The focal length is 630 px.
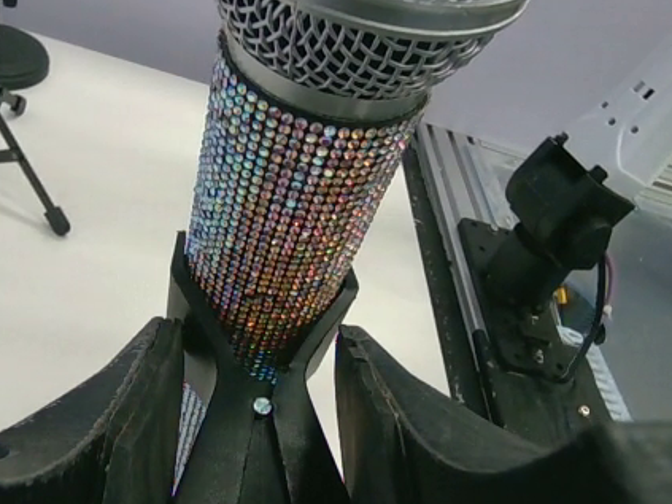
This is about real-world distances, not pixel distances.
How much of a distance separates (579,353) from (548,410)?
0.066 meters

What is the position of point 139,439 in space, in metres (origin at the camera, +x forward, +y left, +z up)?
(0.083, 0.027, -0.026)

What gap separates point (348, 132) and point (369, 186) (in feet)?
0.050

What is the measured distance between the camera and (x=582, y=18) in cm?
76.6

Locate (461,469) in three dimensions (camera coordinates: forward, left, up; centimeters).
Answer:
(5.9, -1.1, -2.0)

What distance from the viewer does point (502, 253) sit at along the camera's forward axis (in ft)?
1.900

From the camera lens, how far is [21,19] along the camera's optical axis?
71.2cm

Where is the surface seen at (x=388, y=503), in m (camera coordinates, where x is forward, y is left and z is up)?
(0.081, -0.007, -0.032)

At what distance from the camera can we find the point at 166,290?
455 mm

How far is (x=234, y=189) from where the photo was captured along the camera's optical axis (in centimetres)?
11.0

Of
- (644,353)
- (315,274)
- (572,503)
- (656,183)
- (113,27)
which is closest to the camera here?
(572,503)

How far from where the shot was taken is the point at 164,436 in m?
0.104

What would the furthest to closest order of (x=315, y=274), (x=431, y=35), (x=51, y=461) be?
(x=315, y=274) > (x=431, y=35) > (x=51, y=461)

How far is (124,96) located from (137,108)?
0.082ft

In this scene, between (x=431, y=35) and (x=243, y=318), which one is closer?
(x=431, y=35)

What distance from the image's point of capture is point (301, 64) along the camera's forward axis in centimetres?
8.9

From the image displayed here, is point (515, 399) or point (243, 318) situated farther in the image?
point (515, 399)

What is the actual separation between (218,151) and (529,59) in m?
0.764

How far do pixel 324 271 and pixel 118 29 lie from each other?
28.14 inches

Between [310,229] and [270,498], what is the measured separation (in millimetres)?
50

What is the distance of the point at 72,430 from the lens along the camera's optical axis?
0.258 feet

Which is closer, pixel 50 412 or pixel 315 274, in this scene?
pixel 50 412

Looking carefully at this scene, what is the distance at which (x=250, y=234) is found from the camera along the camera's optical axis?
0.115m
